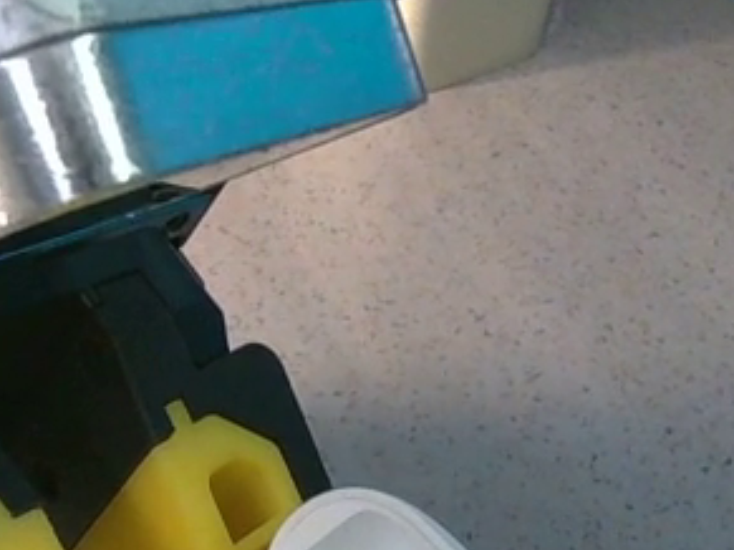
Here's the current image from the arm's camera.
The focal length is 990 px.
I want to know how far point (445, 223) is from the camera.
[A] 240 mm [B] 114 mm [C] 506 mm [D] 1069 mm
C
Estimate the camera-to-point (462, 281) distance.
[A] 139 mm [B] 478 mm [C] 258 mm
B
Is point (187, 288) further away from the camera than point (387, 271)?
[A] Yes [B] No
B
